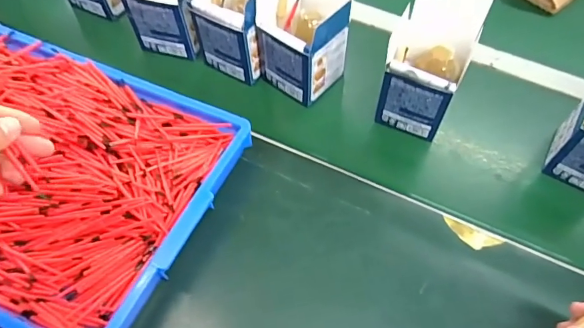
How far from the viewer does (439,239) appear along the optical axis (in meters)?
0.46

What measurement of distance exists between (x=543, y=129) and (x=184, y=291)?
0.48 metres

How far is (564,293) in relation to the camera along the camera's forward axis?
0.42 meters

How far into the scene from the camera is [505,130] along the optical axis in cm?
58.3

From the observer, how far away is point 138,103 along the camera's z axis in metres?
0.53

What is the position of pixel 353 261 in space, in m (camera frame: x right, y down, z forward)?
(0.070, 0.110, 0.470)

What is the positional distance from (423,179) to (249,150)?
22.6cm

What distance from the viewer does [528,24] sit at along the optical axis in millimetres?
812

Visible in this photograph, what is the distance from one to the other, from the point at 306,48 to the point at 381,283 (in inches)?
11.03

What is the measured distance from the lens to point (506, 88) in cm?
57.6

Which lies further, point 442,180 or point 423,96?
point 442,180

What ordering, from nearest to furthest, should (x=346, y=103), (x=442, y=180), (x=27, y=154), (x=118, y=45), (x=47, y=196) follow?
(x=27, y=154) → (x=47, y=196) → (x=442, y=180) → (x=346, y=103) → (x=118, y=45)

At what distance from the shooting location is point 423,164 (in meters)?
0.55

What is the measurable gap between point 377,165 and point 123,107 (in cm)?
32.5

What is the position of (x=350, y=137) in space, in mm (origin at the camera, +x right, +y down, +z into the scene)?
(83, -37, 592)

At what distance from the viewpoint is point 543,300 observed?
1.378 ft

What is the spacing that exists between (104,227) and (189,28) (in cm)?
28.1

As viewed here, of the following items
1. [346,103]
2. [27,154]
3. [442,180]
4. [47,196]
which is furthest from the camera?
[346,103]

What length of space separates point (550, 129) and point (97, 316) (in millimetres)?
560

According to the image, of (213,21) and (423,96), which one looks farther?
(213,21)

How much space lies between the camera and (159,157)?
0.50 m

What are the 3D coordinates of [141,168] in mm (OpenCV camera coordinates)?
(-165, 6, 488)

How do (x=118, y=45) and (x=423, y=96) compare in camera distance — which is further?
(x=118, y=45)
